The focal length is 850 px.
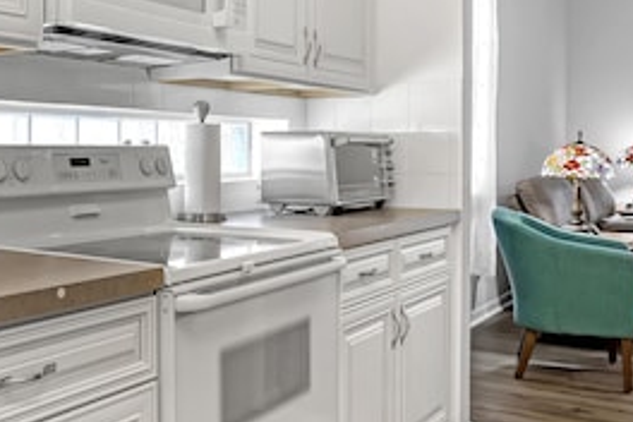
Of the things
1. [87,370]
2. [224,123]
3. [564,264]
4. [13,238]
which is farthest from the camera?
[564,264]

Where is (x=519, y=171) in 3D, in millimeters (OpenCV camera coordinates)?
(1460, -308, 6715)

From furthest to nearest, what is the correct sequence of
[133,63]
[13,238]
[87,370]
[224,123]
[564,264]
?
1. [564,264]
2. [224,123]
3. [133,63]
4. [13,238]
5. [87,370]

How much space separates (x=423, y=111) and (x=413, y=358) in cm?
96

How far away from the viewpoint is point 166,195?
2.54m

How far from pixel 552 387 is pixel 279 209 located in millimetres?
1940

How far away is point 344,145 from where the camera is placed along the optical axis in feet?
10.1

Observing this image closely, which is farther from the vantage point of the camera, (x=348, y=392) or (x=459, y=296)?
(x=459, y=296)

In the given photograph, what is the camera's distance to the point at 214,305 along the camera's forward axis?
181cm

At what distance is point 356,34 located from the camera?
3.27 metres

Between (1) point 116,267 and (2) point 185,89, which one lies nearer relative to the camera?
(1) point 116,267

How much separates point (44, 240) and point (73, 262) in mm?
432

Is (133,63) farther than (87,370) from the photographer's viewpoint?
Yes

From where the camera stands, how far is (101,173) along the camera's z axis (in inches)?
88.8

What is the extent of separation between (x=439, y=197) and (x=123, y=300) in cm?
197

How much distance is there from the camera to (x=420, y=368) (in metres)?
3.09

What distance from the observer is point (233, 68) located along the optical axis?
8.36 feet

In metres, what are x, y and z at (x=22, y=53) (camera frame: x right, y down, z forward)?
(-0.73, -0.39, 2.02)

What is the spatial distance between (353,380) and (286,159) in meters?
0.85

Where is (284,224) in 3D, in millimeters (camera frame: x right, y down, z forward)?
(-108, 40, 2721)

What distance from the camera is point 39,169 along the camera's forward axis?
81.0 inches

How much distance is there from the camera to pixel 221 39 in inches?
93.6

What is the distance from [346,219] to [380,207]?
0.49 meters
